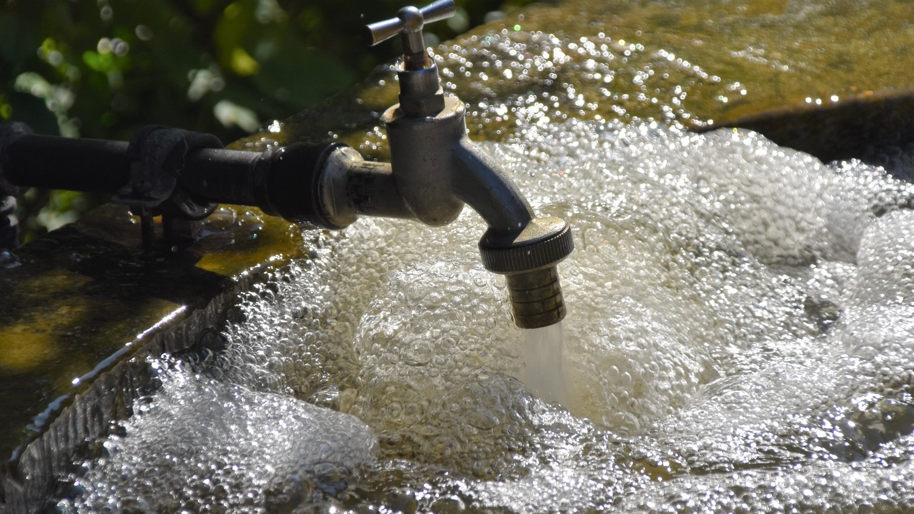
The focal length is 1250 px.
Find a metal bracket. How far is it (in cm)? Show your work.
Position in the image: (163, 181)
Endpoints: (151, 250), (165, 127)
Apparent size = sqrt((165 - 151)**2 + (250 - 127)**2) = 124 px
Physical size ~ 4.8 cm
Depth = focal length * physical size / apparent size = 1250 * 4.8 / 124 = 48.4 cm
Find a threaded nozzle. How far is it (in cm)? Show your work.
Position in the image: (537, 297)
Endpoints: (532, 271), (541, 327)
Apparent size = sqrt((541 - 532)**2 + (327 - 271)**2) = 57 px
Physical size ~ 2.0 cm
Depth = focal length * physical size / apparent size = 1250 * 2.0 / 57 = 43.9 cm
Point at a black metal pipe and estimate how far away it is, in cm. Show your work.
Position in the image: (223, 175)
Endpoints: (182, 172), (261, 179)
Apparent size = sqrt((261 - 182)**2 + (179 - 172)**2) = 79 px
Physical size ~ 3.0 cm
Depth = focal length * physical size / apparent size = 1250 * 3.0 / 79 = 47.5 cm
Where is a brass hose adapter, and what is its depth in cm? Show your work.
Position in the image: (531, 269)
Endpoints: (527, 223), (538, 327)
Apparent size = sqrt((538 - 527)**2 + (327 - 223)**2) = 105 px
Physical size ~ 3.6 cm
Depth = focal length * physical size / apparent size = 1250 * 3.6 / 105 = 42.9 cm
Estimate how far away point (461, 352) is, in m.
0.480
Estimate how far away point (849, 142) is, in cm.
63.1
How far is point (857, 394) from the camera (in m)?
0.455
